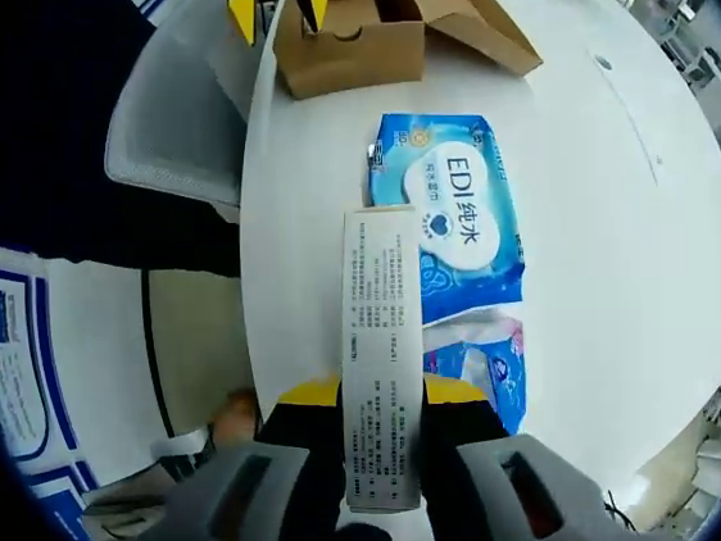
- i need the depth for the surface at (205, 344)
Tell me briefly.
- I'd say 102.7 centimeters.
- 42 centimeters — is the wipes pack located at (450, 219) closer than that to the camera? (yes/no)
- yes
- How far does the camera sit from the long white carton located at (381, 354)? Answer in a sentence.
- The long white carton located at (381, 354) sits about 8.9 centimeters away.
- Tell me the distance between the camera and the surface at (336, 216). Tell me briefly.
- I'd say 25.3 centimeters.
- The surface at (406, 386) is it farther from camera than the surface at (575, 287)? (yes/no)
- no
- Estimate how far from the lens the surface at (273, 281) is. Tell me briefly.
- I'd say 25.5 centimeters.
